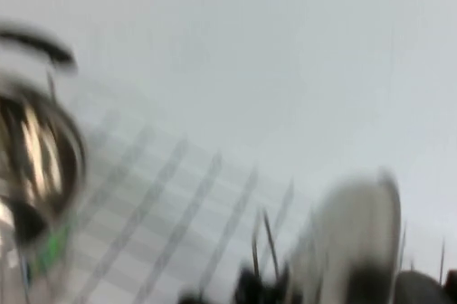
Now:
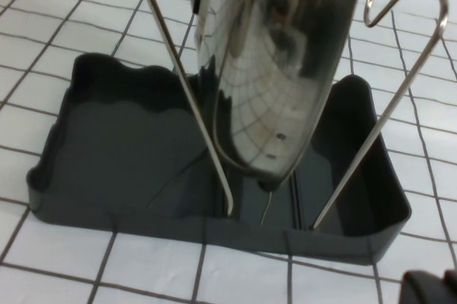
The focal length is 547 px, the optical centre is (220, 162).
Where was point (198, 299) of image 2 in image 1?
out of view
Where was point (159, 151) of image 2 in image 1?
out of view
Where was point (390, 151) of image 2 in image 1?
out of view
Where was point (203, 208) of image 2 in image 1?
out of view
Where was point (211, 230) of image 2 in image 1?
out of view
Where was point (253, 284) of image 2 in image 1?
out of view
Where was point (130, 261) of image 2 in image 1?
out of view
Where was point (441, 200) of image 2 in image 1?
out of view
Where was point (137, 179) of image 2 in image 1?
out of view
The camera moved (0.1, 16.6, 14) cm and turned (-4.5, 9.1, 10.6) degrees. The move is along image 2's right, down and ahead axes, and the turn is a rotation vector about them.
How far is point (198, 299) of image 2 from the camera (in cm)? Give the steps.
In image 1: out of view, so can't triangulate
Estimated depth ≈ 27.6 cm
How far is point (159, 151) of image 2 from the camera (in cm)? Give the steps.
In image 1: out of view, so can't triangulate
Estimated depth ≈ 35.5 cm
